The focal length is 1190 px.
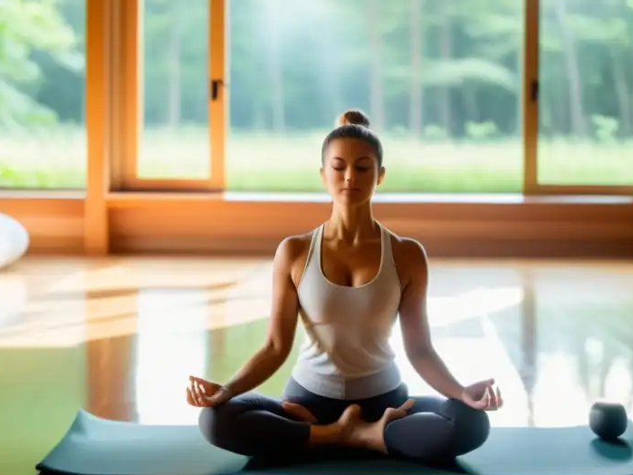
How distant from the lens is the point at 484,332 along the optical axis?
4568mm

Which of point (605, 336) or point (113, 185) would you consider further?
point (113, 185)

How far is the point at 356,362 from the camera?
2.68 metres

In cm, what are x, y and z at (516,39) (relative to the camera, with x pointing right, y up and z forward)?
(133, 132, 785)

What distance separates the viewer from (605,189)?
7.74 meters

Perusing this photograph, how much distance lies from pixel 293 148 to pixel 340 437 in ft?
18.1

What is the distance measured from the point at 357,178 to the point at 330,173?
63 millimetres

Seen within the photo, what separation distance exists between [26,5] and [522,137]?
3361mm

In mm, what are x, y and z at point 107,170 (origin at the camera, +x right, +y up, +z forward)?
(-1319, 420, 7552)

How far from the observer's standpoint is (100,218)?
7516mm

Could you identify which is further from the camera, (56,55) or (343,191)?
(56,55)

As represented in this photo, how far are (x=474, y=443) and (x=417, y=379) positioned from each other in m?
1.14

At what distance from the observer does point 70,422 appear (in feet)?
10.3

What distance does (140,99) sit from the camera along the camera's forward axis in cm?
779

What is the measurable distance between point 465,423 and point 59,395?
1397 mm

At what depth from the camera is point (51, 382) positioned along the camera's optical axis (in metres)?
3.65

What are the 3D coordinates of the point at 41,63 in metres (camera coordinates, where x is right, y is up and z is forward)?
(-1.82, 1.15, 7.92)

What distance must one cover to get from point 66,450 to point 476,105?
5.56m

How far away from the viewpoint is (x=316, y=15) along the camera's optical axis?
8.10m

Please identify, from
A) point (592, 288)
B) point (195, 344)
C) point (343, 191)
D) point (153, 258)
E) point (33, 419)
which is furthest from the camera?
point (153, 258)

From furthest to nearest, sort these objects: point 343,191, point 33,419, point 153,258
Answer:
1. point 153,258
2. point 33,419
3. point 343,191

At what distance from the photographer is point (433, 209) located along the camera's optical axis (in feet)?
24.4

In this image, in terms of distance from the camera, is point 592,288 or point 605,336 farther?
point 592,288
